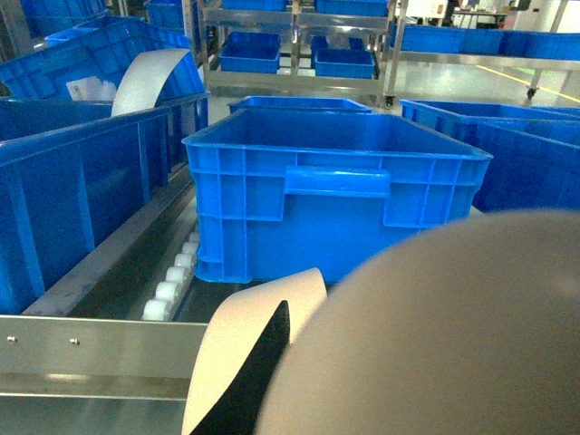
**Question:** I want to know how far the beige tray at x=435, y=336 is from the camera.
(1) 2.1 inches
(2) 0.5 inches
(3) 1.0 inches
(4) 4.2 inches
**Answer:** 1

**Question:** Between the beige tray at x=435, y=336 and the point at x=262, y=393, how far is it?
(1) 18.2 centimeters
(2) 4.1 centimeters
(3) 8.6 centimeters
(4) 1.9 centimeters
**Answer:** 2

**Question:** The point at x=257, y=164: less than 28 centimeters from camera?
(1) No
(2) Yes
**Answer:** 1

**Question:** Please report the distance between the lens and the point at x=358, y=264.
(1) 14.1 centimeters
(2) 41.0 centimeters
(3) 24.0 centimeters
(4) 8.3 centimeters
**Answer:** 2

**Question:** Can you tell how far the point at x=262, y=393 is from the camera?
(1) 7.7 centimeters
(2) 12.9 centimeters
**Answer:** 1

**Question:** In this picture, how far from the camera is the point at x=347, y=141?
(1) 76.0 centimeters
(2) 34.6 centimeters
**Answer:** 1

